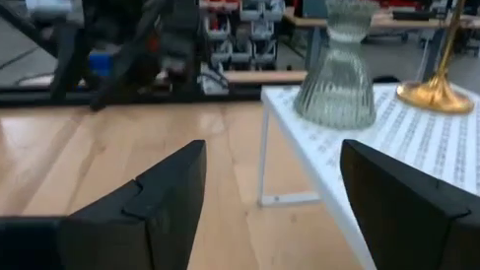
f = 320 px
Is the greenish vase at [343, 66] leftwards compared to the claw? Yes or no?
no
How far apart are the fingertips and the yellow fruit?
yellow fruit not found
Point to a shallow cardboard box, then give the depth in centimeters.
not in view
